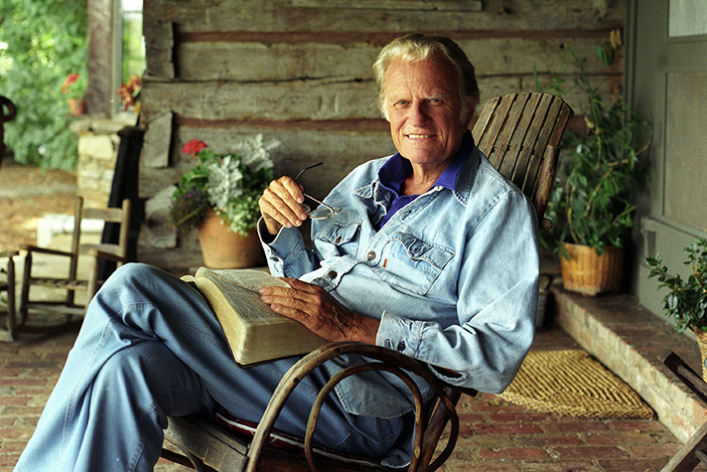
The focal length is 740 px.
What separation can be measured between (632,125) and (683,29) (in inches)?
23.2

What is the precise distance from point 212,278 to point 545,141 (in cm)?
112

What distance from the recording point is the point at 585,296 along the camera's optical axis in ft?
13.9

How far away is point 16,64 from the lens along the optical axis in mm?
10672

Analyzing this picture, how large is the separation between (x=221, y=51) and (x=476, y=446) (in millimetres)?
2918

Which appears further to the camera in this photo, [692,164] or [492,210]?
[692,164]

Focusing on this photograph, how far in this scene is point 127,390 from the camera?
62.5 inches

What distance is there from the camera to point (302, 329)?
168 cm

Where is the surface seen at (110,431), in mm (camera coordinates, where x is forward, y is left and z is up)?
(1556, 510, -411)

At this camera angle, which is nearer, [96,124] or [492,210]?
[492,210]

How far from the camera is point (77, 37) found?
10078mm

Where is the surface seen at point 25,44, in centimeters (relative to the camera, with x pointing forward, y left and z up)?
(1062, 471, 275)

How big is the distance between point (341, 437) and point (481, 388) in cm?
35

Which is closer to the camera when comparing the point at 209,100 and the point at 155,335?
the point at 155,335

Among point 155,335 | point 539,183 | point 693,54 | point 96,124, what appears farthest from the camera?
point 96,124

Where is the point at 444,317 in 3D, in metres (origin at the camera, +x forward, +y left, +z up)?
(1.87, -0.23, -0.21)

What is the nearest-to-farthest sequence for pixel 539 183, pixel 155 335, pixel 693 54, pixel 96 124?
pixel 155 335 → pixel 539 183 → pixel 693 54 → pixel 96 124

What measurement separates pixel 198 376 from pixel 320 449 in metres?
0.33

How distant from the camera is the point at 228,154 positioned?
4.53 metres

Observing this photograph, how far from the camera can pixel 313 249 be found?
2266 millimetres

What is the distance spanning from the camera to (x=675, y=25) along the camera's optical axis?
3.65 m

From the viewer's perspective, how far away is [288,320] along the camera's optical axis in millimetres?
1657

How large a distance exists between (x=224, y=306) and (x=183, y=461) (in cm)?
58
